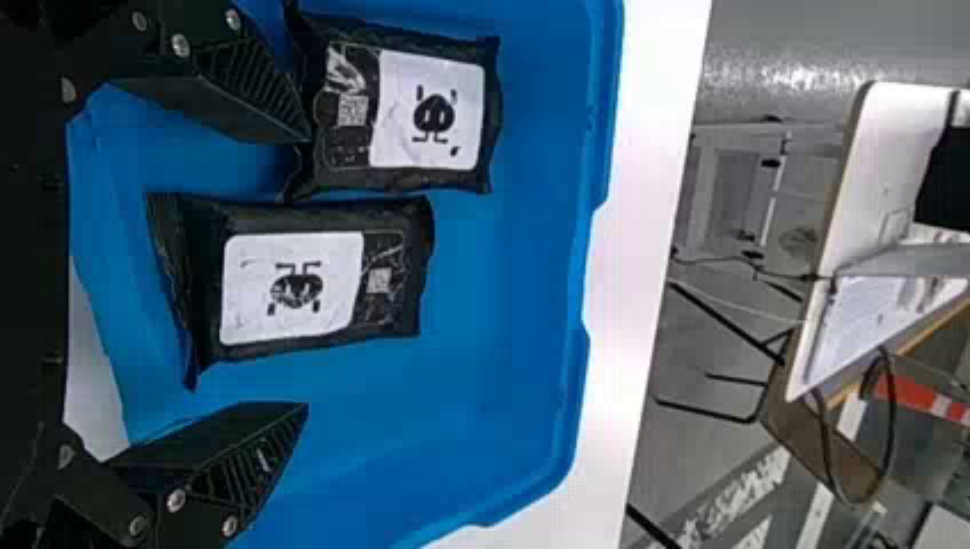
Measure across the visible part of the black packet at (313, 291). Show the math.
True size ≈ 12.4 cm
Endpoints: (170, 291), (422, 291)
Size in pixels = 422 - 170 = 252 px
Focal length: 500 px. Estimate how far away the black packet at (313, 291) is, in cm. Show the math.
Distance = focal length × true size / size in pixels = 500 × 12.4 / 252 = 24.6 cm
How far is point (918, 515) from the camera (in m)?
7.461
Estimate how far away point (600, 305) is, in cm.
43.8
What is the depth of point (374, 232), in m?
0.255
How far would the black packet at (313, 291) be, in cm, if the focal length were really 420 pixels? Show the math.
Distance = focal length × true size / size in pixels = 420 × 12.4 / 252 = 20.7 cm
